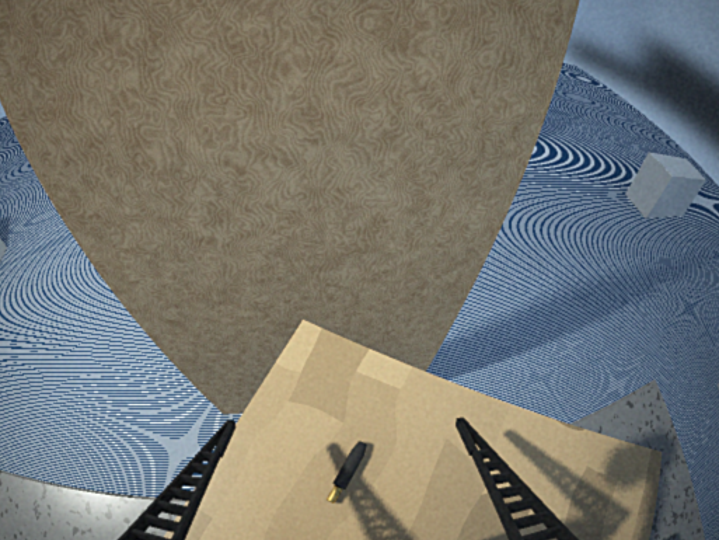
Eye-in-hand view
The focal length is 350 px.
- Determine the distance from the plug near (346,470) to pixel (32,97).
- 42.0 centimetres.
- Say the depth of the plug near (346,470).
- 18.0 centimetres.
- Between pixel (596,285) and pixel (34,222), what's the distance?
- 305.9 centimetres.
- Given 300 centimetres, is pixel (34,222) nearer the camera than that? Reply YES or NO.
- YES.
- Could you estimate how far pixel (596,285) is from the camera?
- 136.1 centimetres.
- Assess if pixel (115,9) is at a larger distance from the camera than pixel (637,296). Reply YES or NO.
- NO.
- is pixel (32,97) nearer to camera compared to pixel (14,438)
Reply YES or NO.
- YES.
